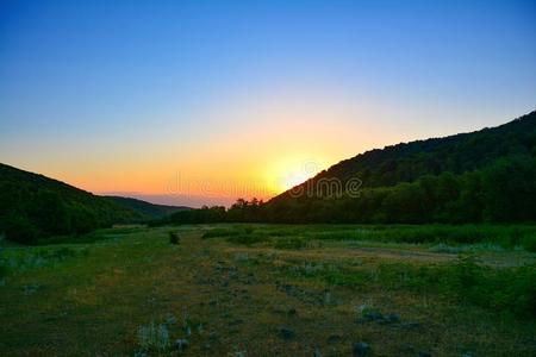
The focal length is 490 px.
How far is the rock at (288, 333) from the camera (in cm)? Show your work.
Endpoints: (279, 333), (295, 333)
Real size ≈ 34.7 cm
Apparent size = 295 − 279 = 16 px
Depth = focal length × real size / apparent size = 490 × 34.7 / 16 = 1062.7 cm
